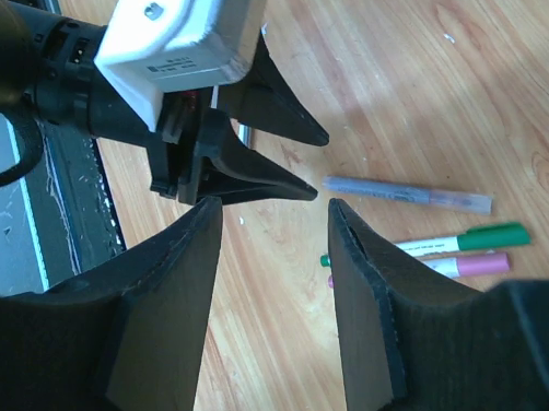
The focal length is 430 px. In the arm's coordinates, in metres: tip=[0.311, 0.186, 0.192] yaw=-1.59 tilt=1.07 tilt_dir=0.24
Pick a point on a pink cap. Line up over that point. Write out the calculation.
Pink cap: at (493, 262)
Where the gripper would land: (390, 213)
Gap right in the picture: about 0.067 m
Gap up in the picture: about -0.031 m
Picture right, in the arm's axes = (cos(yaw), sin(yaw)) = (cos(-1.59), sin(-1.59)) = (-0.019, -1.000)
Picture up, in the arm's axes = (-sin(yaw), cos(yaw)) = (1.000, -0.019)
Move = gap right * picture right + gap up * picture up = 0.067 * (-0.019, -1.000) + (-0.031) * (1.000, -0.019) = (-0.032, -0.066) m
Goal = tip + move = (0.311, 0.186) + (-0.032, -0.066) = (0.279, 0.120) m
Distance to move = sqrt((-0.032)^2 + (-0.066)^2) = 0.073 m
Lined up before the move (within 0.02 m)? 0.073 >= 0.02, so no
